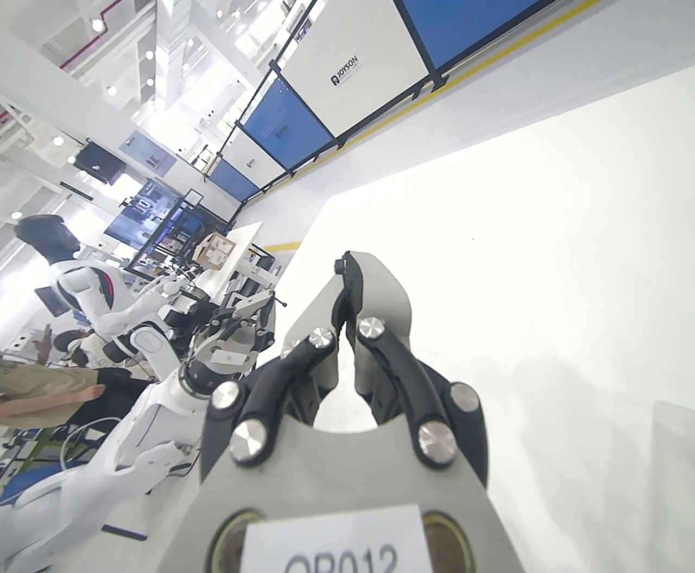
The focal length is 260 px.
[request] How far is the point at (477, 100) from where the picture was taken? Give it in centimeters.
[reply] It's about 160.3 cm away.
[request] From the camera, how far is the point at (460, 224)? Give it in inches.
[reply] It's about 15.5 in away.
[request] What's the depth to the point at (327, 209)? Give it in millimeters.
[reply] Looks like 774 mm.
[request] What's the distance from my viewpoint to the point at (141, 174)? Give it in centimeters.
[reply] Maybe 416.1 cm.
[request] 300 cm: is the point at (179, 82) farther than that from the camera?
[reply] Yes.
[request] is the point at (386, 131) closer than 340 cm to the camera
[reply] Yes.
